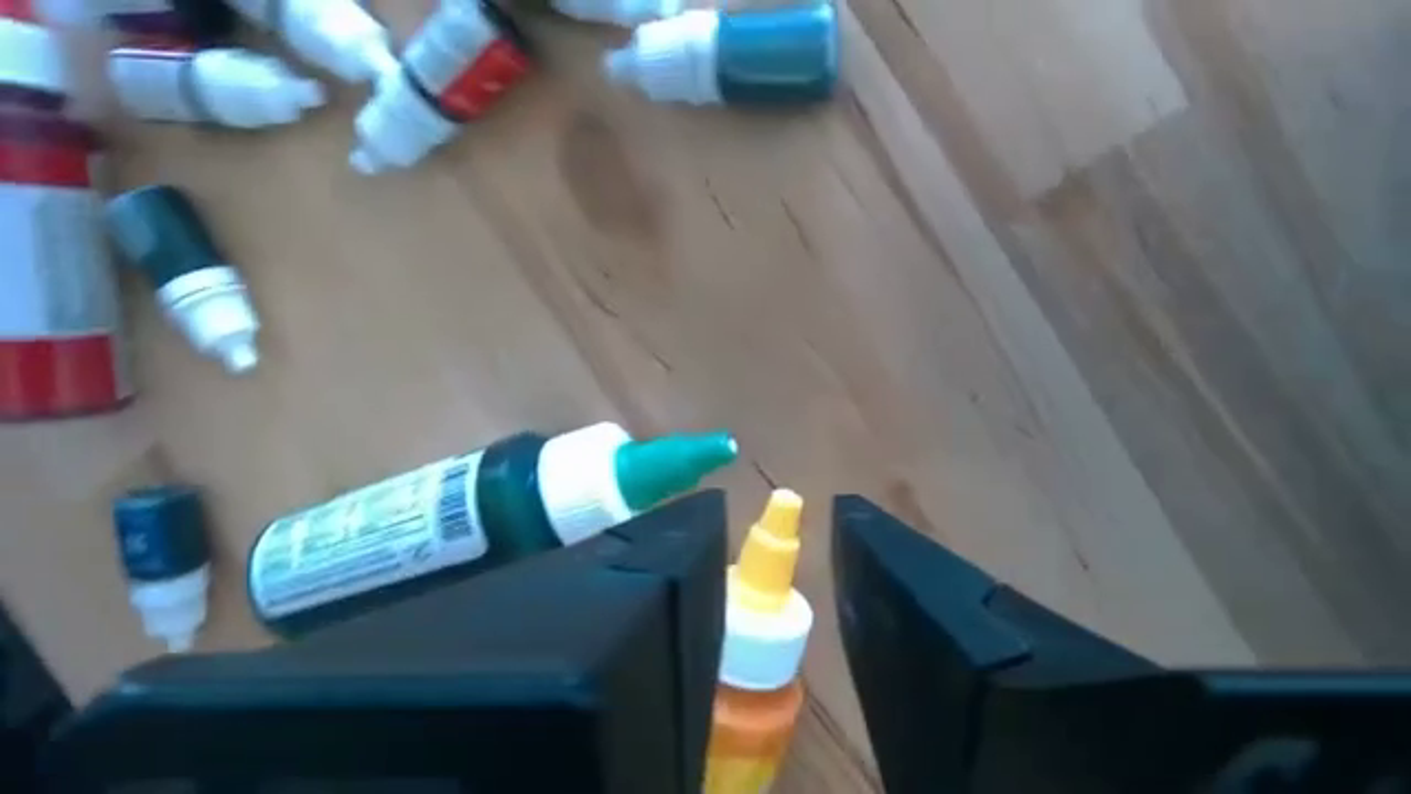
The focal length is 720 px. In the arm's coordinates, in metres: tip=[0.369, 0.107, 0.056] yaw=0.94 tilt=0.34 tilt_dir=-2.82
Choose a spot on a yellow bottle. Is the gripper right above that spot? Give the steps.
Yellow bottle: pixel (766, 607)
Spot straight below the gripper: (839, 435)
Error right in the image ≈ -0.008 m
Error up in the image ≈ -0.025 m
Image right, in the arm's axes = (cos(yaw), sin(yaw)) = (cos(0.94), sin(0.94)) = (0.590, 0.808)
Image up, in the arm's axes = (-sin(yaw), cos(yaw)) = (-0.808, 0.590)
Move = error right × image right + error up × image up = -0.008 × (0.590, 0.808) + (-0.025) × (-0.808, 0.590) = (0.015, -0.021) m
New position = tip + move = (0.369, 0.107) + (0.015, -0.021) = (0.384, 0.086) m
Length of the move = √(0.015² + (-0.021)²) = 0.026 m
Lined up (within 0.02 m)? 0.026 ≥ 0.02, so no
